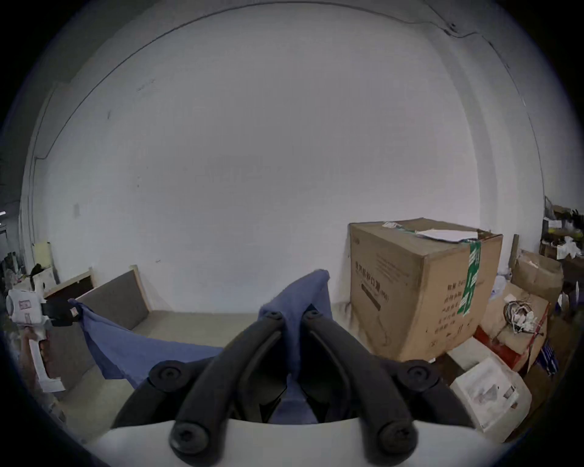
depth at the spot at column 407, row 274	424 millimetres.
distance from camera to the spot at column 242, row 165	877 millimetres.
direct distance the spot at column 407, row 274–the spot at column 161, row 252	1333 millimetres.
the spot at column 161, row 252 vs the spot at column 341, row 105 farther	The spot at column 161, row 252.
